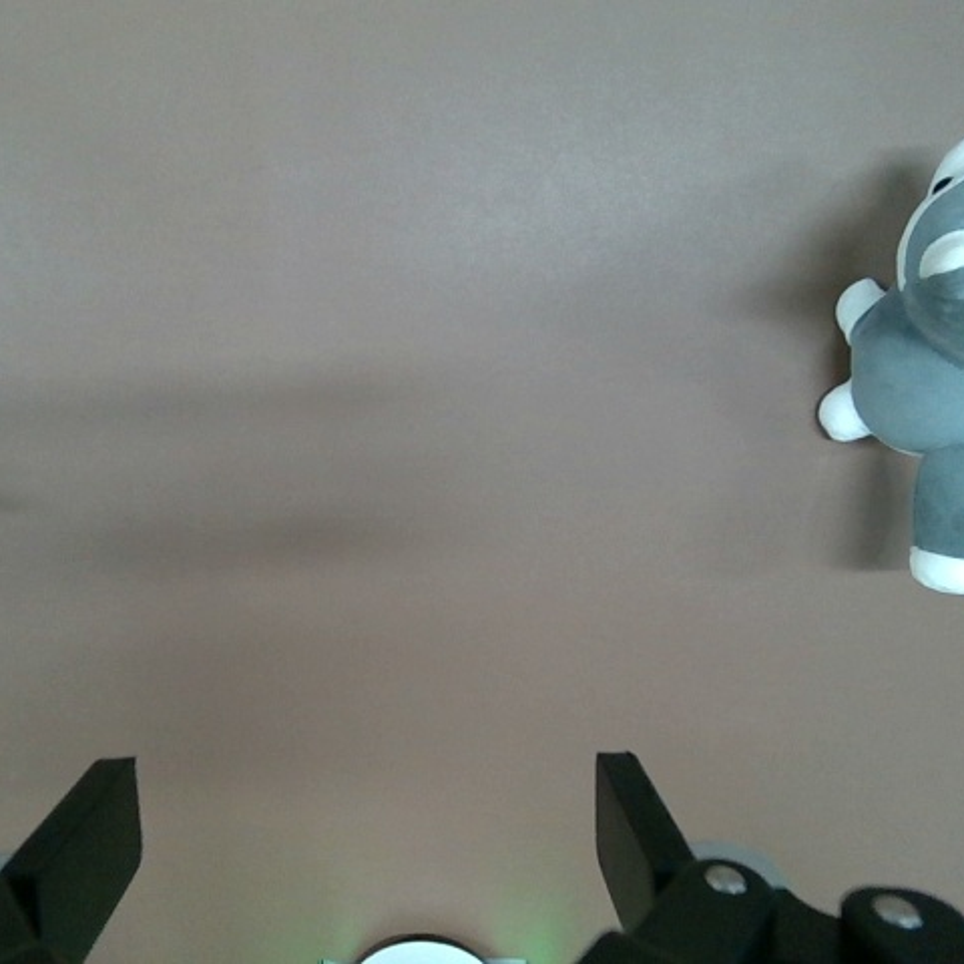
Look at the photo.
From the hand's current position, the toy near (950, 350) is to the right.
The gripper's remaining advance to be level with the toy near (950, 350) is 28 centimeters.
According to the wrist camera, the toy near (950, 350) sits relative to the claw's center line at 10 centimeters up.
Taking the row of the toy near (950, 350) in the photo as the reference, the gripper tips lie below it.
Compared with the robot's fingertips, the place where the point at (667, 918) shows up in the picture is lower.
